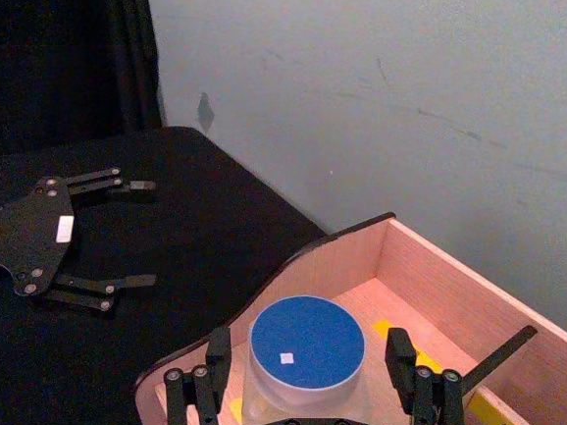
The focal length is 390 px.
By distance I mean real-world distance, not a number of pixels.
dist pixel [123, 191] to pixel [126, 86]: 0.612 metres
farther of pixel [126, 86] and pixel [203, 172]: pixel [126, 86]
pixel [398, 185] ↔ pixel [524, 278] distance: 0.134 metres
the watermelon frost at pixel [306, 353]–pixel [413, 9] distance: 0.282 metres
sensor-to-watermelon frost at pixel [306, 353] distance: 0.158 metres
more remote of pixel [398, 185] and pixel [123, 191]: pixel [398, 185]
